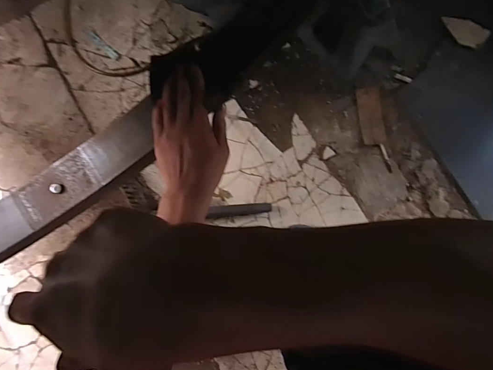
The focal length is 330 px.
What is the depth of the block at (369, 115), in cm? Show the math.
Edges: (366, 87), (375, 145)
True size: about 12.2 cm
Size in the image = sqrt((375 - 366)^2 + (145 - 87)^2) = 59 px
Distance from the camera = focal length * true size / size in the image = 330 * 12.2 / 59 = 68.2 cm
